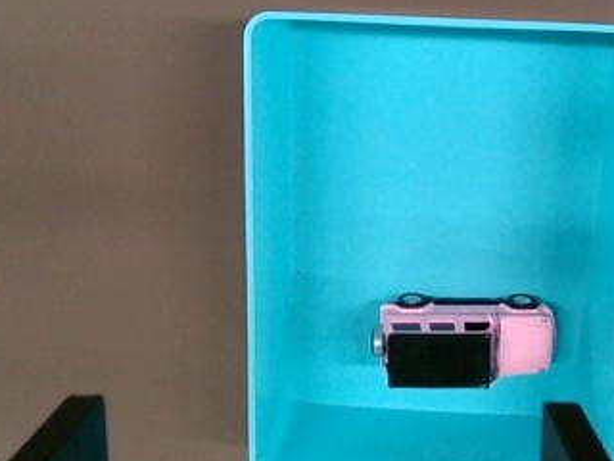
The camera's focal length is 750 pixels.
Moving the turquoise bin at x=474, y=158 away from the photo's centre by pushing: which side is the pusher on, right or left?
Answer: left
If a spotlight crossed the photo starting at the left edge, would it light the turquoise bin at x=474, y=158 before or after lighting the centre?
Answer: after
